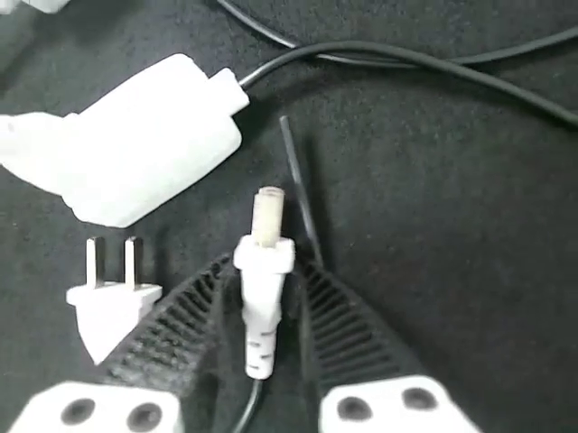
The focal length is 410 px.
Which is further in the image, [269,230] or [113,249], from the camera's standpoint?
[113,249]

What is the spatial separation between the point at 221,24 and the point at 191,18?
0.034 ft

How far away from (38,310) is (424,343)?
0.392 ft

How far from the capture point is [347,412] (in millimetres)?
77

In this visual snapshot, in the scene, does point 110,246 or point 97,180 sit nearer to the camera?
point 97,180

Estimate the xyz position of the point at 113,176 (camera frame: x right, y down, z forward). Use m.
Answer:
(-0.046, -0.009, 0.110)

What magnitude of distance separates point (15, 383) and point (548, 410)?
15.9 centimetres

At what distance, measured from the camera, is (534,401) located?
0.352ft

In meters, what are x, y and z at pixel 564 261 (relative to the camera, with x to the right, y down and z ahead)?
(0.074, 0.013, 0.108)

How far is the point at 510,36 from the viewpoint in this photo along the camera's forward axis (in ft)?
0.371

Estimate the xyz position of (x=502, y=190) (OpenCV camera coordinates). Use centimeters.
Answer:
(5.9, -0.5, 11.1)

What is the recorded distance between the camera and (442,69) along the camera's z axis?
11.3 cm

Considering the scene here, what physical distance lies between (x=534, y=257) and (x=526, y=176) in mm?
22

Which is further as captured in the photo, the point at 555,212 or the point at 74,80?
the point at 74,80

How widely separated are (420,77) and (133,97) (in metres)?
0.079

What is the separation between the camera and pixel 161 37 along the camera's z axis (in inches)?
5.14

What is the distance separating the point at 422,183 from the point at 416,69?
33 mm

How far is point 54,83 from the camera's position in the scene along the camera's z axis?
0.447ft

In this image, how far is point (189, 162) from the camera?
0.114 m

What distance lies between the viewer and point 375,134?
11.8cm

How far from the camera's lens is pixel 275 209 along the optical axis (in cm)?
10.3
